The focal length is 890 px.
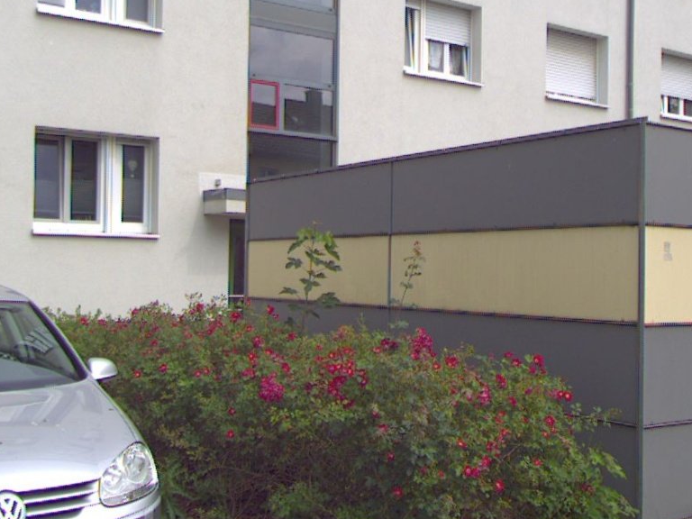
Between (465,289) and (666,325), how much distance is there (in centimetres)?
139

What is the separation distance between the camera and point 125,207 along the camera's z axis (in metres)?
12.4

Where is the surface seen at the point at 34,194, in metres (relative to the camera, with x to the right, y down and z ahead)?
(-4.16, -0.84, 11.61)

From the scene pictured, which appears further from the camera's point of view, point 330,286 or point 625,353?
point 330,286

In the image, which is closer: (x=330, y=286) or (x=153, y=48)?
(x=330, y=286)

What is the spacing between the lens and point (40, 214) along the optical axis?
37.9ft

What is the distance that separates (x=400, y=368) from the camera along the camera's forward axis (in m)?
4.58

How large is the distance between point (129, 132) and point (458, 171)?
723 cm

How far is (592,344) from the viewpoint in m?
5.27

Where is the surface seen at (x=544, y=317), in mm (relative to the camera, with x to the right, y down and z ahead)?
(1214, 344, 5551)

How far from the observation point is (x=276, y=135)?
16210mm

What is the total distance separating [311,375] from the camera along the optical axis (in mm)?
4965

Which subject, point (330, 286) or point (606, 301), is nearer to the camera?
point (606, 301)

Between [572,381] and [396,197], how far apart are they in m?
2.02

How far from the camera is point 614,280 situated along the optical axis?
203 inches

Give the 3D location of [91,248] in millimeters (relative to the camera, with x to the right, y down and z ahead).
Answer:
(-3417, -142, 11668)

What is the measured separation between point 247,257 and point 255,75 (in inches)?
210

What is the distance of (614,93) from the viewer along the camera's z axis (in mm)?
17999

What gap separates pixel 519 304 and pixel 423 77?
388 inches

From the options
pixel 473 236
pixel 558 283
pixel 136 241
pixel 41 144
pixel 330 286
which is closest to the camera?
pixel 558 283

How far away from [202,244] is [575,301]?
806 centimetres

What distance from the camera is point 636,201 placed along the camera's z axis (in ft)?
16.5

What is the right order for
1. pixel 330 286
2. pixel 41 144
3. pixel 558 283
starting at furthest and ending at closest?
pixel 41 144 → pixel 330 286 → pixel 558 283
